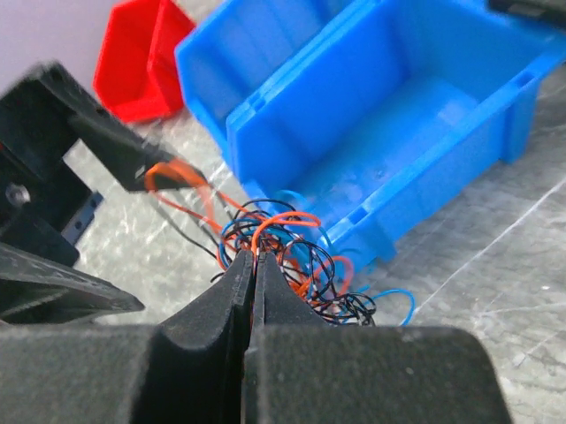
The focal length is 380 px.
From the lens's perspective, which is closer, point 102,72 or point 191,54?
point 191,54

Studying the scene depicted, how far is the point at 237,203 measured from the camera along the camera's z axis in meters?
0.45

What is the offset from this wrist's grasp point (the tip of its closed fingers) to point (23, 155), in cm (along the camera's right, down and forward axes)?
(-14.5, -5.2, 7.4)

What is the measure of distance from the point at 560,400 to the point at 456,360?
32.1 centimetres

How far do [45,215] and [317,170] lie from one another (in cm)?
26.4

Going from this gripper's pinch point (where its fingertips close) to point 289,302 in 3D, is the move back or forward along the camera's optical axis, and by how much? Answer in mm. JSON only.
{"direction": "back", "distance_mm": 57}

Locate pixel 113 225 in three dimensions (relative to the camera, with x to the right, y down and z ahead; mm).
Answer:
(-241, 19, 537)

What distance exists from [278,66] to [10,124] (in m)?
0.35

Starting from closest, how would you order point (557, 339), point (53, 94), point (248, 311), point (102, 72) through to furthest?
point (248, 311) < point (53, 94) < point (557, 339) < point (102, 72)

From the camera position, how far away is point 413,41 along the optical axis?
365 mm

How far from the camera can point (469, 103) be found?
0.37 m

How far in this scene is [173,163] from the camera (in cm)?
25.0

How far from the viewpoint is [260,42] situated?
461 millimetres

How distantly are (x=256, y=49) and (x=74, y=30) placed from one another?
1.334 feet

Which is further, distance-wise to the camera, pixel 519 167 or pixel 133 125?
pixel 133 125

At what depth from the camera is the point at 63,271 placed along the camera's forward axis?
0.616ft

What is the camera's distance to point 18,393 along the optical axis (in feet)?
0.10

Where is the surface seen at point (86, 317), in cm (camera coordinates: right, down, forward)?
(-11.3, 6.1, 21.5)

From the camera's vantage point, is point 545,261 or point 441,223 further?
point 441,223

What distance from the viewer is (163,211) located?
502mm

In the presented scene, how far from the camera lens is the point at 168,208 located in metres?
0.50

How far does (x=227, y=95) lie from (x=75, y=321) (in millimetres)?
349

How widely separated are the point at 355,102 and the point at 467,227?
16.2 cm

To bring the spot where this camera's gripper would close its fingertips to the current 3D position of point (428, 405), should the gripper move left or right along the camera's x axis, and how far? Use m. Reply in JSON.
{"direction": "right", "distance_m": 0.021}

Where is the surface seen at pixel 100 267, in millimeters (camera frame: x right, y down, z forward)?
(-252, 76, 520)

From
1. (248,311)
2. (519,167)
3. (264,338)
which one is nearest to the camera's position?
(264,338)

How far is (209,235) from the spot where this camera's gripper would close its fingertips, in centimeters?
30.3
